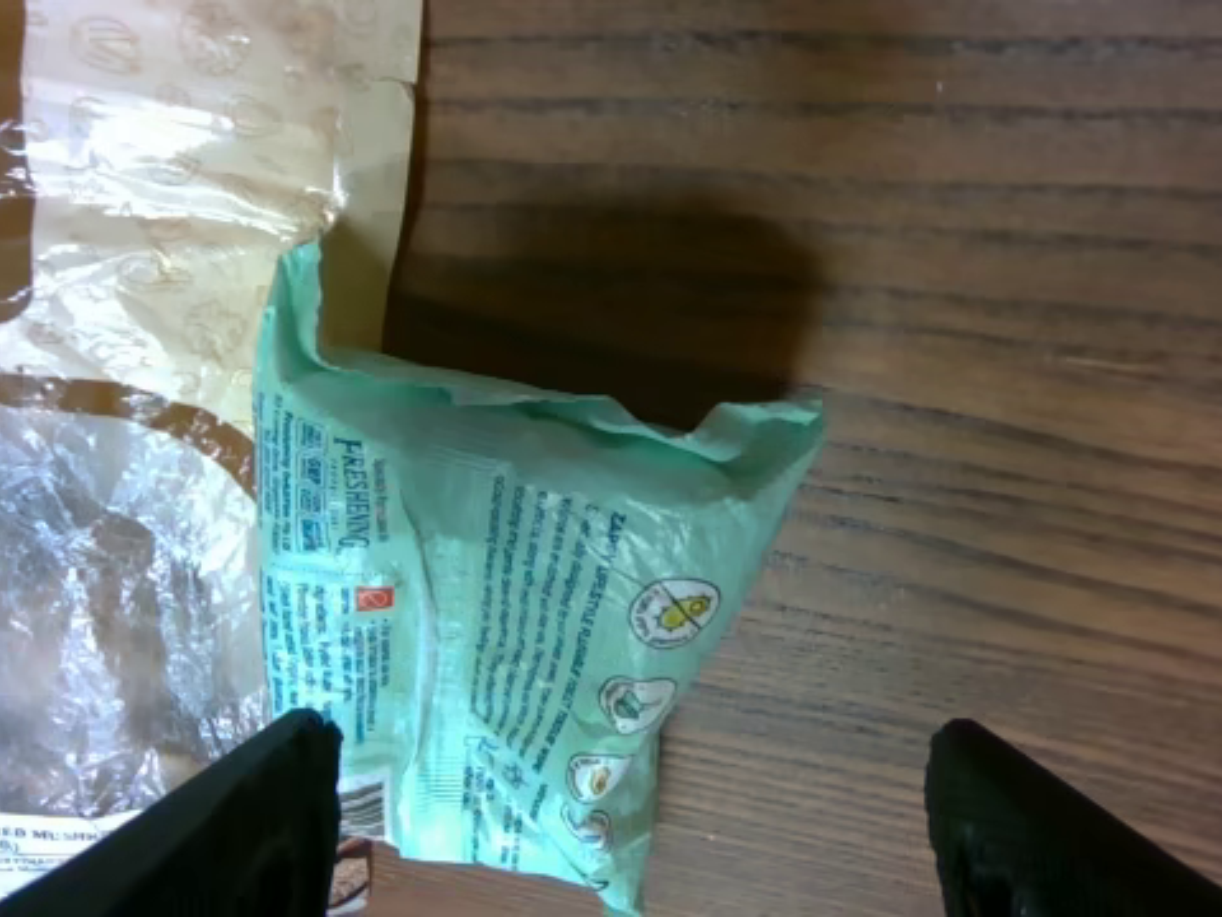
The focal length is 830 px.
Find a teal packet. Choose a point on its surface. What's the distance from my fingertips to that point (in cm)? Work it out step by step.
Where the fingertips would meet: pixel (650, 758), depth ≈ 9.5 cm
Teal packet: pixel (515, 538), depth ≈ 10.2 cm
Forward = object depth - fingertip depth = 10.2 - 9.5 = 0.7 cm
Right of the fingertips ≈ -1.7 cm
Down from the fingertips ≈ -2.4 cm
Total distance = √(forward² + right² + down²) = √(0.7² + (-1.7)² + (-2.4)²) = 3.0 cm
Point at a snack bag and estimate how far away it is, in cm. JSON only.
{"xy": [103, 143], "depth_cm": 10.3}
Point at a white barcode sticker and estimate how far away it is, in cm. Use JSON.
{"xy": [16, 844], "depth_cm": 16.1}
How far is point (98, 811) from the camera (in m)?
0.16
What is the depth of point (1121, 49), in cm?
9.7
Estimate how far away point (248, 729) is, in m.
0.16
